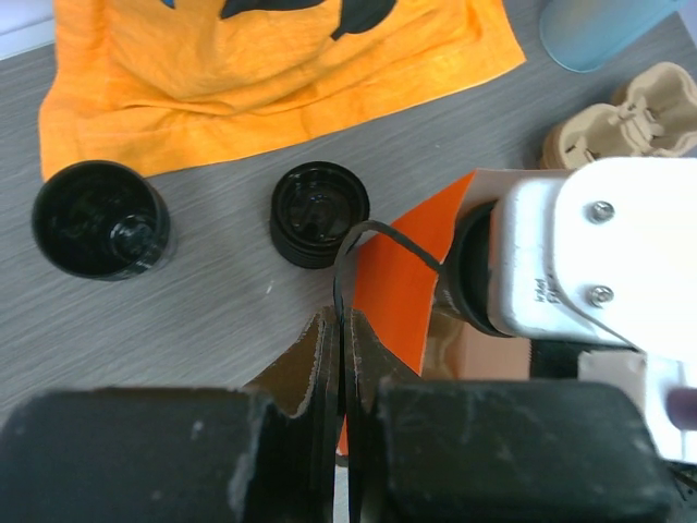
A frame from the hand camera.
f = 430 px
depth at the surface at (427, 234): 270mm.
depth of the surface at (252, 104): 418mm.
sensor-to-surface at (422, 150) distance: 498mm.
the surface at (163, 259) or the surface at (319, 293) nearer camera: The surface at (163, 259).
